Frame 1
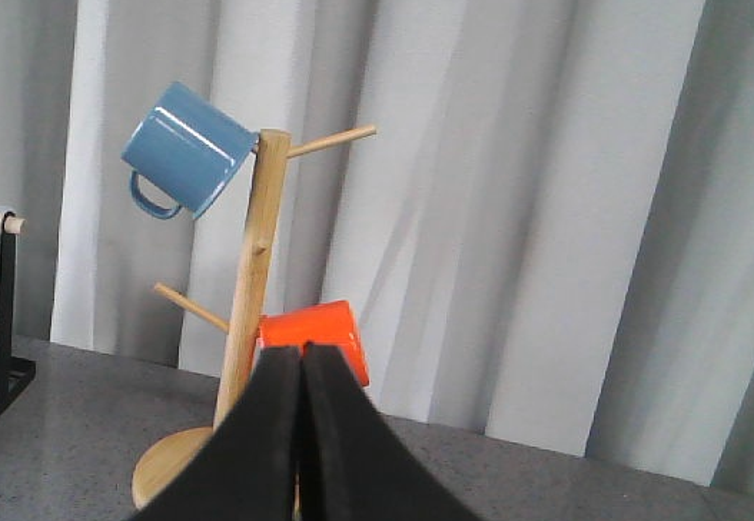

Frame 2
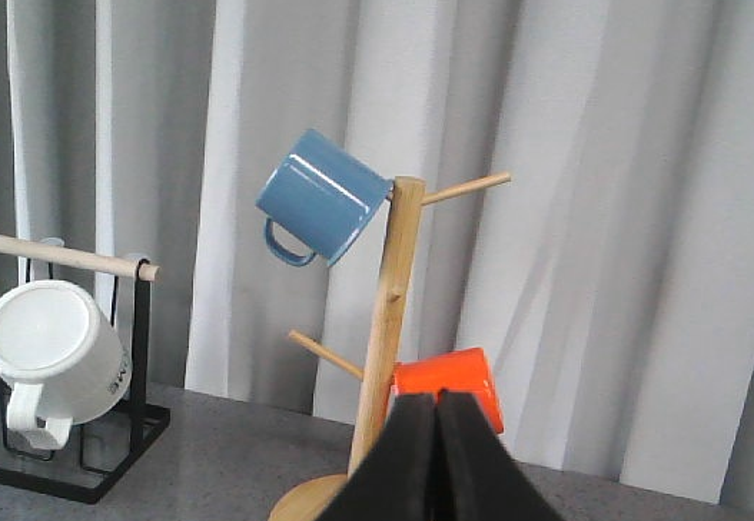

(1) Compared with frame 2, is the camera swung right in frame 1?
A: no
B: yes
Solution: B
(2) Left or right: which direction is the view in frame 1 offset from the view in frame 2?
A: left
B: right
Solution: B
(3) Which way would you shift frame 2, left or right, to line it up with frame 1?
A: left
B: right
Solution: A
